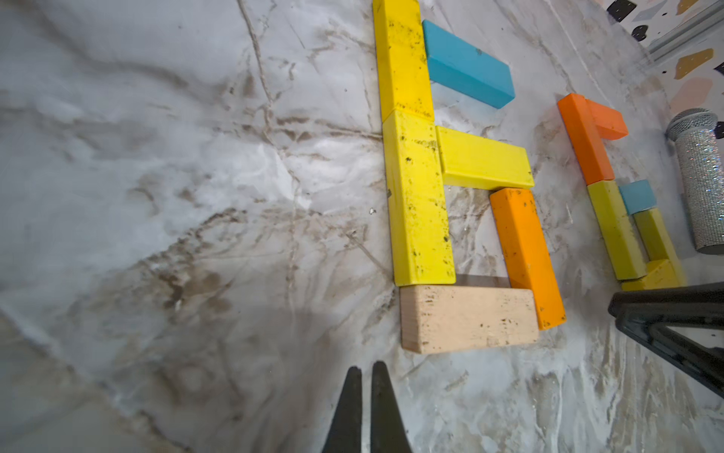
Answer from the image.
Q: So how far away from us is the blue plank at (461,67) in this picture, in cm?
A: About 17.9 cm from the camera.
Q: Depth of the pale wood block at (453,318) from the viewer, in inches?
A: About 4.9 in.
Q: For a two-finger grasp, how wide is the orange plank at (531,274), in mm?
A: Around 31 mm, I'd say.
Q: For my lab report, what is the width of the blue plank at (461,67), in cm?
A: Probably around 3.4 cm.
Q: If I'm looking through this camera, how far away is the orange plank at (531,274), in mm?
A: 162 mm, roughly.
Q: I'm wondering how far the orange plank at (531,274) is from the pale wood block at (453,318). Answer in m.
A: Around 0.075 m.
